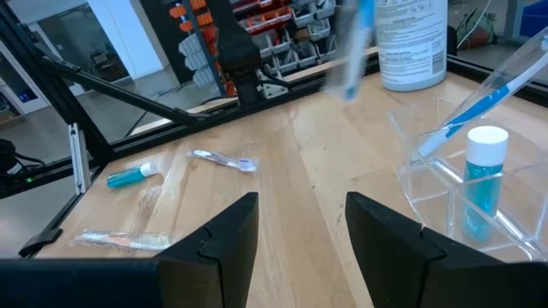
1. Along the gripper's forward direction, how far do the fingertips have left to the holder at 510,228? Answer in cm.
9.4 centimeters along the approach axis.
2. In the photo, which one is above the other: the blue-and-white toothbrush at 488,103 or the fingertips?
In the photo, the blue-and-white toothbrush at 488,103 is above the fingertips.
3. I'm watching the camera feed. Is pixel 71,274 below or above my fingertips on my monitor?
Pixel 71,274 appears below the fingertips in the image.
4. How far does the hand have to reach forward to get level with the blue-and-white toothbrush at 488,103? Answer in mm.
112 millimeters forward.
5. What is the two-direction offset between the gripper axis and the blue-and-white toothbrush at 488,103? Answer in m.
It's 0.151 meters to the right and 0.020 meters up.
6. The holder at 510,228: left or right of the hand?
Right!
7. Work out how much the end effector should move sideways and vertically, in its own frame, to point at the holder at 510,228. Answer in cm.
To line the gripper up with the holder at 510,228 in its own frame, it should move 18.4 centimeters to the right and 7.9 centimeters down.
